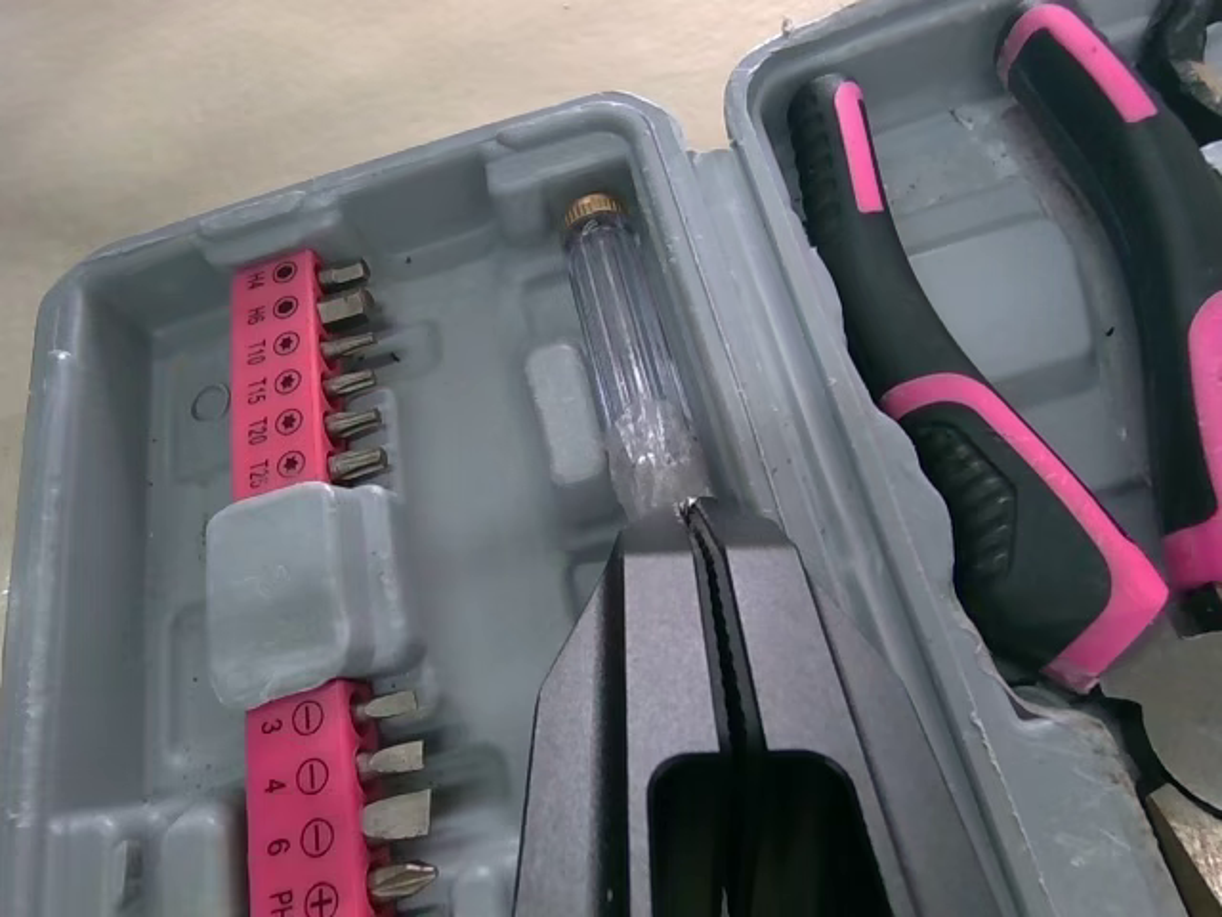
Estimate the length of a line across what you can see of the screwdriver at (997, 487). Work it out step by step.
Actual size ≈ 8.8 cm
Edge pixels: (796, 160), (1107, 666)
Size in the image = √((1107 - 796)² + (666 - 160)²) = 594 px
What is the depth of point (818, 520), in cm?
9.7
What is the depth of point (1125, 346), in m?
0.107
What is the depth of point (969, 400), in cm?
10.1
